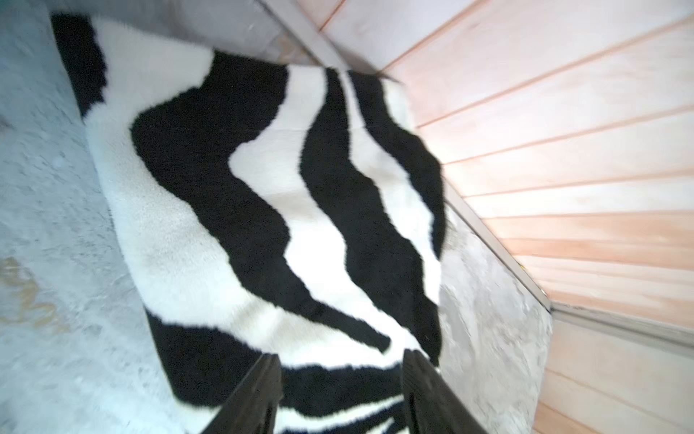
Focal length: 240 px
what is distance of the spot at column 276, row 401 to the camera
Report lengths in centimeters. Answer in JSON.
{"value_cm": 9.1}
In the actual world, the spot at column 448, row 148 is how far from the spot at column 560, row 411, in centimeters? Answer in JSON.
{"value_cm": 64.9}
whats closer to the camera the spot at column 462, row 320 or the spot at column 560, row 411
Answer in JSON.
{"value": "spot at column 462, row 320"}
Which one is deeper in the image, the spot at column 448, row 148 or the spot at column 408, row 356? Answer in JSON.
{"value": "spot at column 448, row 148"}
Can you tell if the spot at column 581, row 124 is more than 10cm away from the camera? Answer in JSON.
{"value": true}
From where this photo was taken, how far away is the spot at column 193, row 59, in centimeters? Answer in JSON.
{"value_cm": 15.6}
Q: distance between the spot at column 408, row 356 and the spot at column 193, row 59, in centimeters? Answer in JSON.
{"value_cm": 19.9}
